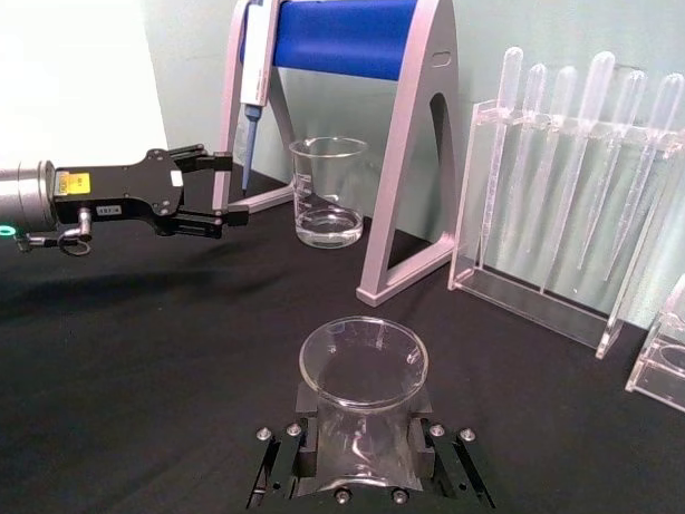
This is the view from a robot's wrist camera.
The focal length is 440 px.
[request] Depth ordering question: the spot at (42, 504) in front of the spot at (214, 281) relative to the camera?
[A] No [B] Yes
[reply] [B] Yes
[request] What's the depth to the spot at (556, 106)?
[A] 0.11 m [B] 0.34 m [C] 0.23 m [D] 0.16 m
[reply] [B] 0.34 m
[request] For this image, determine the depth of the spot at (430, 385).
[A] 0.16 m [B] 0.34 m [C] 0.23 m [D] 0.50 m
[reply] [B] 0.34 m
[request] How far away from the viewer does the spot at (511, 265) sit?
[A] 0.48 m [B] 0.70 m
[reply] [A] 0.48 m
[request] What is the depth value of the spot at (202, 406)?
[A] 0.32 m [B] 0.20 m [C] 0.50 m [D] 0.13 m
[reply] [A] 0.32 m
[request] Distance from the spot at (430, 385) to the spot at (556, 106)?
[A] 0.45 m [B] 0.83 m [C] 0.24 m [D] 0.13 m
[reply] [C] 0.24 m
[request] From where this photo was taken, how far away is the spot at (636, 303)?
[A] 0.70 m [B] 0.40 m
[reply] [B] 0.40 m
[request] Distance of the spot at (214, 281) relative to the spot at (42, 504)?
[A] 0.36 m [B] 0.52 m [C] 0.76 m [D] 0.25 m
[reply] [D] 0.25 m
